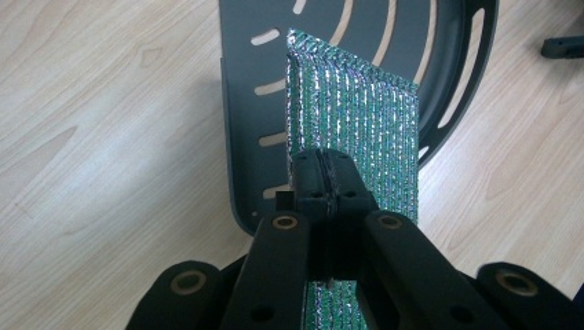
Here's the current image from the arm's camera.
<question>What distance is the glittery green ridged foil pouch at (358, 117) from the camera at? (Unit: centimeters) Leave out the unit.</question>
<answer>14.9</answer>
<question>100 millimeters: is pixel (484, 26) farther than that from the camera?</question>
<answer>Yes</answer>
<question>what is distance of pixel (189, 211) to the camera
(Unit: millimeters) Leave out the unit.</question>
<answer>221</answer>
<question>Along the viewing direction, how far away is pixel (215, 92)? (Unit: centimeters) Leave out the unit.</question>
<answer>23.1</answer>
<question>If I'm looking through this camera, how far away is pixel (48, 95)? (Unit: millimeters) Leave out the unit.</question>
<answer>210</answer>
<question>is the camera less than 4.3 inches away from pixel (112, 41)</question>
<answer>No</answer>
